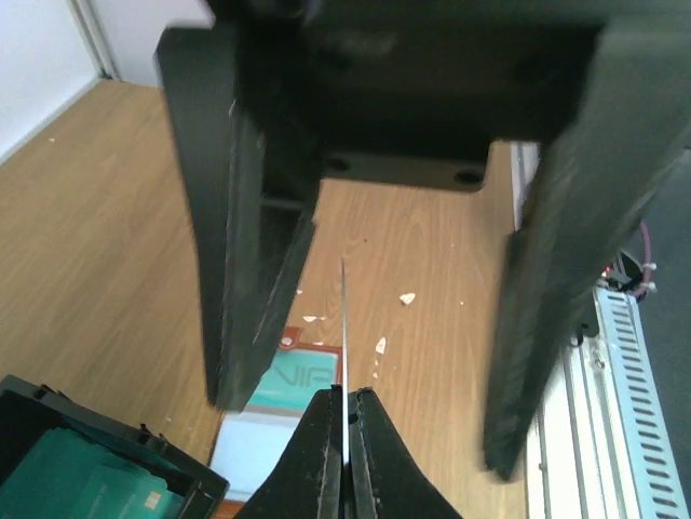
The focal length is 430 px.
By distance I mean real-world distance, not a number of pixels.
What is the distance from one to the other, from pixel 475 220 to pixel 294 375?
314 millimetres

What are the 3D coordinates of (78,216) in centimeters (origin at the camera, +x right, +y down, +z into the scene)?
(-33.2, -5.9, 52.5)

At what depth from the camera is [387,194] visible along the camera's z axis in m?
0.58

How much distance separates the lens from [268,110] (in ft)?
0.31

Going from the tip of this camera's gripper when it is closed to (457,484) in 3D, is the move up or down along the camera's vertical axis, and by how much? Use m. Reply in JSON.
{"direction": "down", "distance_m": 0.151}

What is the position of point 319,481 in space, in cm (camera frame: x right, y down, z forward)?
(-0.3, 3.0, 5.8)

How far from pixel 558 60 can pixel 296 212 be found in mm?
74

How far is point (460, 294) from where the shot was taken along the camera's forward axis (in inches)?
18.73

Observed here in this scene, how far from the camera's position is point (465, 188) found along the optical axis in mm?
130

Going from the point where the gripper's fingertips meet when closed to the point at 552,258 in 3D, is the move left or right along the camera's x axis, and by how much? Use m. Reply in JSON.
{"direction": "right", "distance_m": 0.035}

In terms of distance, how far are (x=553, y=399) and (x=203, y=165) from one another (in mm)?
420

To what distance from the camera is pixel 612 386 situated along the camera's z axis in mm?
412

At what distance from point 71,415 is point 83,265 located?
0.762 feet

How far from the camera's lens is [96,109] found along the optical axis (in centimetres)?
67.4

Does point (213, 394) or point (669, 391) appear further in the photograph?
point (669, 391)

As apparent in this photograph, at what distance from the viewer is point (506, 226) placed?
1.797ft

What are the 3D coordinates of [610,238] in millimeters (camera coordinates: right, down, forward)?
(44, -4, 69)

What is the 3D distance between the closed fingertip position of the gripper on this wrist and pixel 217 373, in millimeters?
30

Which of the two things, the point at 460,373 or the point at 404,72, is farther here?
the point at 460,373

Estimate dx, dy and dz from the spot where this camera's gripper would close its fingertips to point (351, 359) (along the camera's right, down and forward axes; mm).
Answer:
(7, 60, 325)

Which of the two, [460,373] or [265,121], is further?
[460,373]

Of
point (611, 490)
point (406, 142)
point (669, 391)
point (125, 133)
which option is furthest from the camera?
point (125, 133)

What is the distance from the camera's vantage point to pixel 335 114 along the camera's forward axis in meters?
0.12

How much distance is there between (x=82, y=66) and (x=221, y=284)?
84.3cm

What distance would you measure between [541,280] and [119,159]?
25.67 inches

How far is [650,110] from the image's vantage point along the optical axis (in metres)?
0.07

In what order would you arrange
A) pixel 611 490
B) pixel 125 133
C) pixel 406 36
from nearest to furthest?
1. pixel 406 36
2. pixel 611 490
3. pixel 125 133
